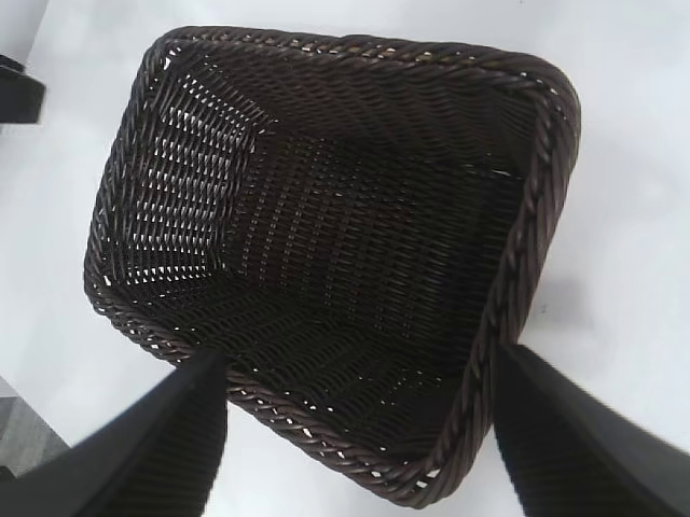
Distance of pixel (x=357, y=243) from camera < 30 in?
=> Yes
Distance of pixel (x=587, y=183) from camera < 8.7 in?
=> No
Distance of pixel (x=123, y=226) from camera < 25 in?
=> Yes
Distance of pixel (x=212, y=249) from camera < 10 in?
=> No
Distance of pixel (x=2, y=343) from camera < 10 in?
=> No
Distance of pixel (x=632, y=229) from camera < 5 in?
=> No
